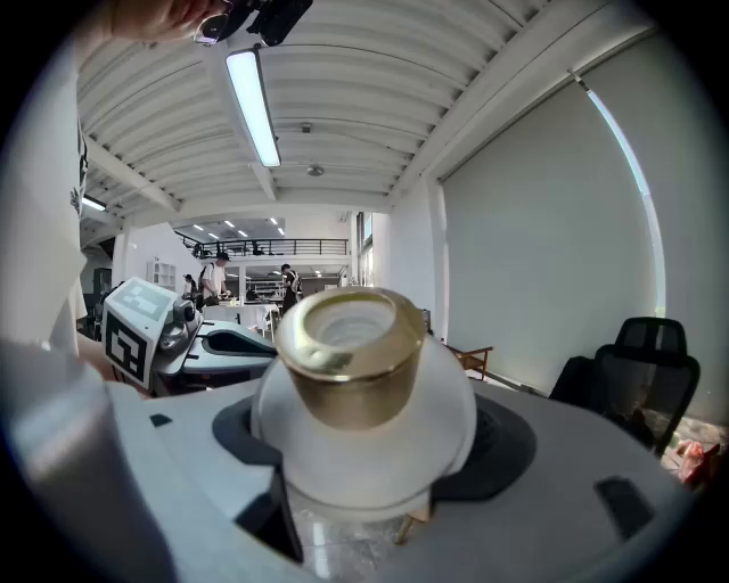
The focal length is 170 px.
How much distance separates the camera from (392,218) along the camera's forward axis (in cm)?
297.1

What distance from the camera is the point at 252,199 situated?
2344mm

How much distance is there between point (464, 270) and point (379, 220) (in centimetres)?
249.6

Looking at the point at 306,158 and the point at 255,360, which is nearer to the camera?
the point at 255,360

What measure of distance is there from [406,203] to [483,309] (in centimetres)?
189.3

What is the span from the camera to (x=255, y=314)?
255.0 cm

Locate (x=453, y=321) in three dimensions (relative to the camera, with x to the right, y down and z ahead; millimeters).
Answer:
(969, 343, 1775)

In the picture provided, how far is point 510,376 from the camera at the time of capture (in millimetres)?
1077

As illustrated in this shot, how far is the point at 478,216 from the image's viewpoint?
1.398 m

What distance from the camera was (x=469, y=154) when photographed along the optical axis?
4.417 feet

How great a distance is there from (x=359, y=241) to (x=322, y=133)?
450.4cm

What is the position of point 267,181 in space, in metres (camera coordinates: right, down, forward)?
(-1.358, -1.497, 1.941)

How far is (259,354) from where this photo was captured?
16.6cm

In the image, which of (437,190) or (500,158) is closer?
(500,158)

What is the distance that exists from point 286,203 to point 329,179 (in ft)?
2.660

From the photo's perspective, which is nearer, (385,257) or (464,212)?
(464,212)

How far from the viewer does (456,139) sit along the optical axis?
1.272m

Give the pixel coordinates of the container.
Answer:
(362, 387)
